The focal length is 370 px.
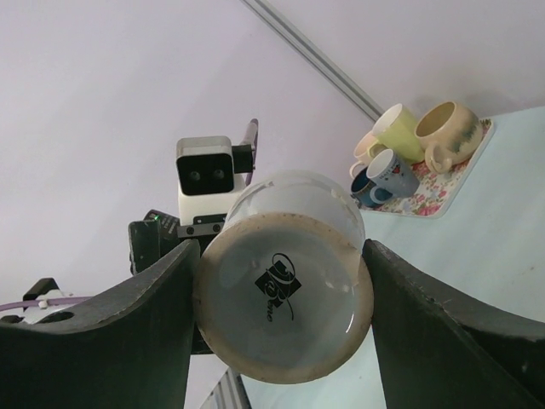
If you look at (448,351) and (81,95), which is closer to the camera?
(448,351)

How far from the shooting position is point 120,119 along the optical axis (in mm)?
799

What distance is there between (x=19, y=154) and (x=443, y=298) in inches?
34.61

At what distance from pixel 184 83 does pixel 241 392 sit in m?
0.69

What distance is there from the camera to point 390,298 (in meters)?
0.11

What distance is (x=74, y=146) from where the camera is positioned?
0.78 meters

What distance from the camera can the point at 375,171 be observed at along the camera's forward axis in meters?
0.70

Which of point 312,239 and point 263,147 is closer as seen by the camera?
point 312,239

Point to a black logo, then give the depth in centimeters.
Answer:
(272,285), 12.2 centimeters

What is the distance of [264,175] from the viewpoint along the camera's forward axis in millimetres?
886

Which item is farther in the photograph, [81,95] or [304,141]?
[304,141]

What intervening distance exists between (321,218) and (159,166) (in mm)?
758

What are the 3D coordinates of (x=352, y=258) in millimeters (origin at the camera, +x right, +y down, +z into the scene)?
(26, 17, 116)

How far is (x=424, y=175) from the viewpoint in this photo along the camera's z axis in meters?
0.70

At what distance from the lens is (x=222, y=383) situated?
0.88 metres

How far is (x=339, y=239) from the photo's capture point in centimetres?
11.6

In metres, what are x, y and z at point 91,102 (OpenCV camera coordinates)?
(-0.381, -0.214, 0.782)

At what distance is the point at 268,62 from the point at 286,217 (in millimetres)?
825
